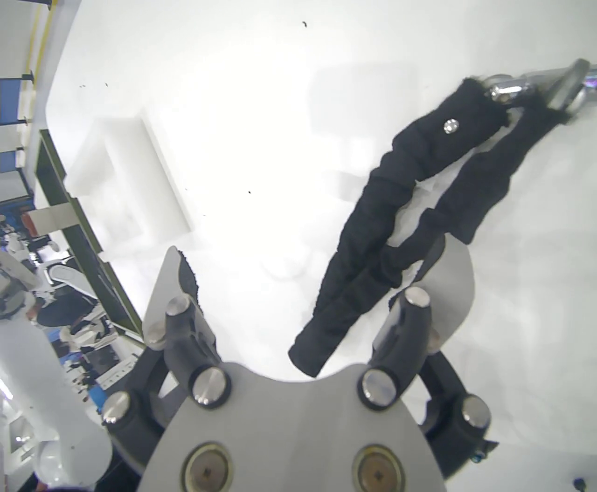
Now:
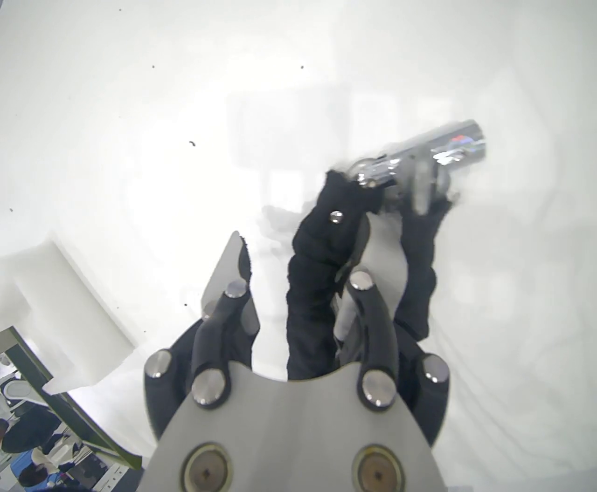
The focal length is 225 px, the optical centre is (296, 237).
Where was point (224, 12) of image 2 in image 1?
out of view
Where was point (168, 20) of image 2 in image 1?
out of view
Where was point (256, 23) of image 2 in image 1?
out of view
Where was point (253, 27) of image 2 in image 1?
out of view
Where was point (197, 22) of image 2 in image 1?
out of view
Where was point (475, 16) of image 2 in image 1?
out of view
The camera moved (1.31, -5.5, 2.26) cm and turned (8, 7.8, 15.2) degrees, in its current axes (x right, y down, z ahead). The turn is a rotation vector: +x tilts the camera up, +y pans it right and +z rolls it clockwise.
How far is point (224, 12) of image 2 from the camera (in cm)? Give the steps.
Same point in image 1: out of view, so can't triangulate
Estimated depth ≈ 11.7 cm
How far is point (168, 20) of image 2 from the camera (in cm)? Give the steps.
Same point in image 1: out of view, so can't triangulate
Estimated depth ≈ 12.6 cm
